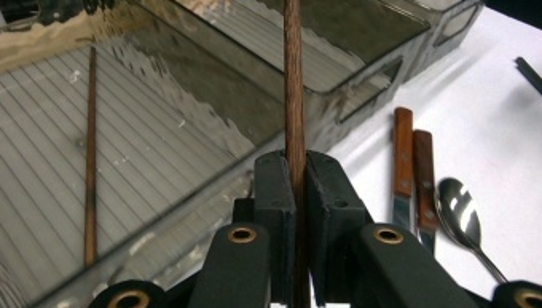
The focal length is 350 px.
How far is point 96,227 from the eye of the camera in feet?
0.69

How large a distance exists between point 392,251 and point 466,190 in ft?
0.71

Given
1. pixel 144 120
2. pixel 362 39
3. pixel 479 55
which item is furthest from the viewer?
pixel 479 55

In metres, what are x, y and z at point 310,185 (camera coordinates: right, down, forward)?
(0.010, 0.009, 0.093)

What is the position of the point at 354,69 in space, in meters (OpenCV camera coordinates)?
(0.086, -0.087, 0.358)

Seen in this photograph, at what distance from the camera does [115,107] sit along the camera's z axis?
278 mm

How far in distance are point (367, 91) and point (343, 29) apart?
0.11m

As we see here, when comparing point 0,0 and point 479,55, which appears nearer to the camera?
point 0,0

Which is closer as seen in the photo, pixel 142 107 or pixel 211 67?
pixel 211 67

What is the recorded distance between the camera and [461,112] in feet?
1.11

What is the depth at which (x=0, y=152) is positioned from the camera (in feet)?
0.77

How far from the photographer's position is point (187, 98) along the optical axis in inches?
10.44

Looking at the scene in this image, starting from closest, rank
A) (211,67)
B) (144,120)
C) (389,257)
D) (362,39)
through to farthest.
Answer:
(389,257), (211,67), (144,120), (362,39)

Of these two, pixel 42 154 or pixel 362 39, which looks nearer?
pixel 42 154

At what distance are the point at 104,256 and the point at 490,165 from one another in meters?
0.30

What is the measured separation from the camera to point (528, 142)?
0.32 metres

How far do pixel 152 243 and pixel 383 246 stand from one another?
0.11 metres

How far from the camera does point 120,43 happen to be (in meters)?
0.30

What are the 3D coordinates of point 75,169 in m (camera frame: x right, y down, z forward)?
(-0.135, 0.011, 0.234)

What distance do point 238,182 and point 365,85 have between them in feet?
0.47

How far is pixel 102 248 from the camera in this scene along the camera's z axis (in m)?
0.20

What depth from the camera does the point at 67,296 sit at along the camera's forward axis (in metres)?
0.12

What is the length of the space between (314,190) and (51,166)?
21.8 centimetres
